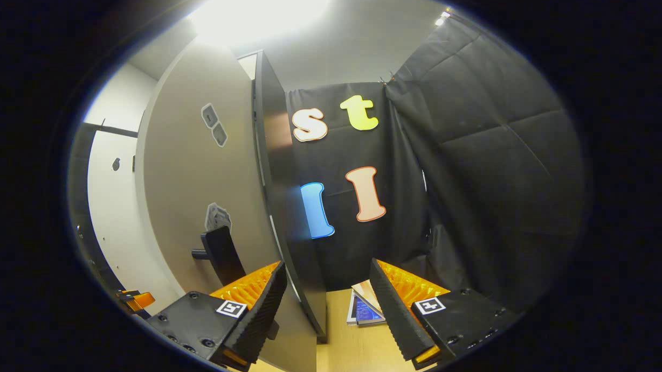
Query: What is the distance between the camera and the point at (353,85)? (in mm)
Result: 968 mm
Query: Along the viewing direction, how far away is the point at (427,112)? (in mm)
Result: 645 mm
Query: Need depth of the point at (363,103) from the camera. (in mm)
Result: 940 mm
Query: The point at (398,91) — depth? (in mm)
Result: 838 mm
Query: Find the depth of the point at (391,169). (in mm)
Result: 909 mm
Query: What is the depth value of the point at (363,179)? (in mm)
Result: 876 mm
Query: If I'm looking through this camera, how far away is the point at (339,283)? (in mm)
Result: 791 mm
